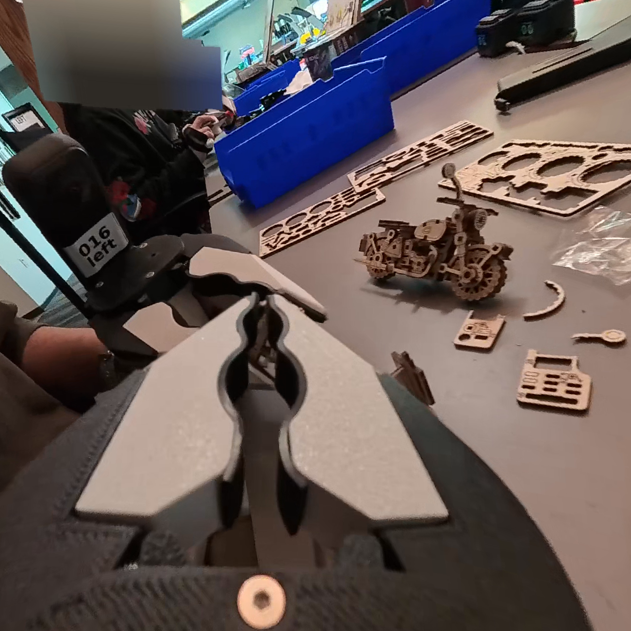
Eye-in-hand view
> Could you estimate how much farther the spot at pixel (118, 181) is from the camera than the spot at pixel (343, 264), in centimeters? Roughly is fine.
About 64cm
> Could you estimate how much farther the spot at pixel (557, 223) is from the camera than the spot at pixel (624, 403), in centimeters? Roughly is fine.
About 12cm
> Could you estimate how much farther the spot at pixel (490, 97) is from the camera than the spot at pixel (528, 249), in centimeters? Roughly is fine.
About 30cm
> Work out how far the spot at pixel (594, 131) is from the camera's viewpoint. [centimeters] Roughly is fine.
About 41cm
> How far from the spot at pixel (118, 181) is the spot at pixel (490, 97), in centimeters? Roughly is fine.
About 91cm
